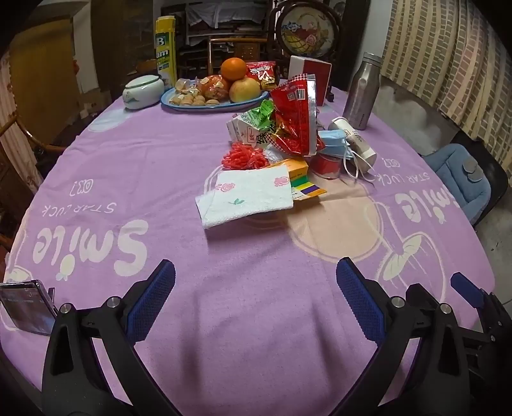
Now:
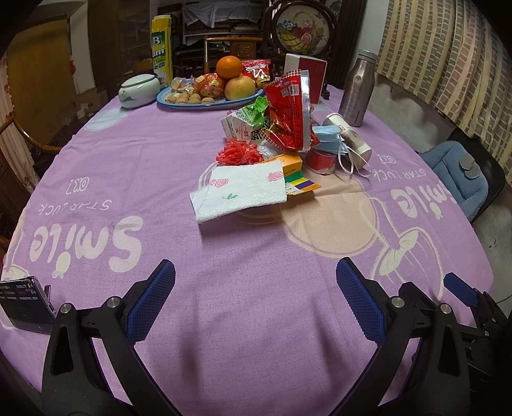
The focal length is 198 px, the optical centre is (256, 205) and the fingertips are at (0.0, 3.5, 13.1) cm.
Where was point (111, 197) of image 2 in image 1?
[116, 200]
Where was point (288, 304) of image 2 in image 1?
[294, 309]
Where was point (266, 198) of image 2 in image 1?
[273, 204]
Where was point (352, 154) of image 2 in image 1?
[357, 158]
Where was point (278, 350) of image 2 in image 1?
[283, 354]
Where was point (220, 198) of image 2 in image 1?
[226, 203]
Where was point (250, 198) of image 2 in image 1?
[257, 203]
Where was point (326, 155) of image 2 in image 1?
[331, 160]
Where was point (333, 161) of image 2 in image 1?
[338, 165]
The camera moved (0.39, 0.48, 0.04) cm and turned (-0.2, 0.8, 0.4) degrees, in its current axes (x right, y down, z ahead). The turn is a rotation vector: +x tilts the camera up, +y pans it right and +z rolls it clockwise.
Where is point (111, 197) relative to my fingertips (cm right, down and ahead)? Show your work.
Match in image 1: (116, 200)
Lens distortion: too large to triangulate
Depth ≈ 23.0 cm
Right of the camera ≈ -21.0 cm
Down from the camera ≈ -1.1 cm
Offset = (right, down, depth) - fingertips = (-21.0, -1.1, 23.0) - (0.0, 3.5, 13.1) = (-21.0, -4.6, 9.9) cm
Between the fingers? no
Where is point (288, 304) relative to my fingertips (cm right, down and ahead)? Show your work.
Match in image 1: (294, 309)
Lens distortion: too large to triangulate
Depth ≈ 16.4 cm
Right of the camera ≈ 2.9 cm
Down from the camera ≈ 9.2 cm
Offset = (right, down, depth) - fingertips = (2.9, 9.2, 16.4) - (0.0, 3.5, 13.1) = (2.9, 5.7, 3.3) cm
Between the fingers? no
